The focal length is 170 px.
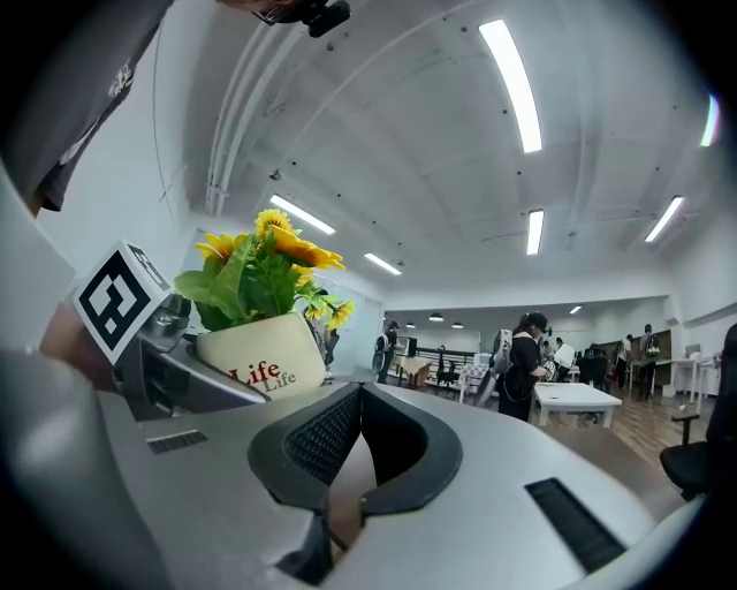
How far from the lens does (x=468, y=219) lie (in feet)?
10.858

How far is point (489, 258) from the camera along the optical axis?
4.017m

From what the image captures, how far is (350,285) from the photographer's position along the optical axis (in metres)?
4.952

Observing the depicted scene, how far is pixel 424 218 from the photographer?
3.600 m

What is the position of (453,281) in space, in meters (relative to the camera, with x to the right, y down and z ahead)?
(2.381, -0.379, 4.625)

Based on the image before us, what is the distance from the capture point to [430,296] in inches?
195.74

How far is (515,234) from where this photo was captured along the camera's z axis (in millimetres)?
3135

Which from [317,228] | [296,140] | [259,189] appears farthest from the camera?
[317,228]

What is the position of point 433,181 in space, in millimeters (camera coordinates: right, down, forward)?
(1138, -1998, 2641)

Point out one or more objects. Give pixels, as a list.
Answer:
- pot (259, 358)

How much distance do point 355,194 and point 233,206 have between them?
2536 mm

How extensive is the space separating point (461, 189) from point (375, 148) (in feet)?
5.423

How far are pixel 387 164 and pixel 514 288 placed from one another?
3933 millimetres

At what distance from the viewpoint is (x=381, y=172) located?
104.41 inches

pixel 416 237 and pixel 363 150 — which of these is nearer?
pixel 363 150

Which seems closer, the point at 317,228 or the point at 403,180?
the point at 403,180

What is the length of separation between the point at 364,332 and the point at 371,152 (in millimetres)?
4483

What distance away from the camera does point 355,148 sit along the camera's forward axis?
225.0 cm
